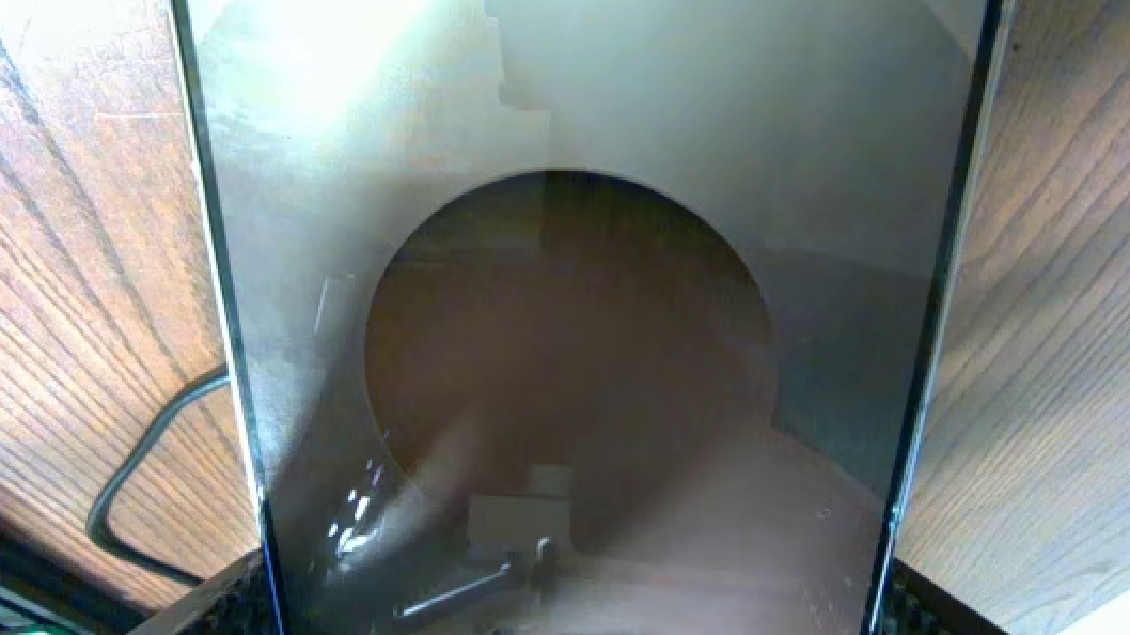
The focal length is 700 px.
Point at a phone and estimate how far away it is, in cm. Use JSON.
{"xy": [588, 176], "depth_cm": 7.3}
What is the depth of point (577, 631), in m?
0.089
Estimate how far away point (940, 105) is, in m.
0.069
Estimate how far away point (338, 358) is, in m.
0.081
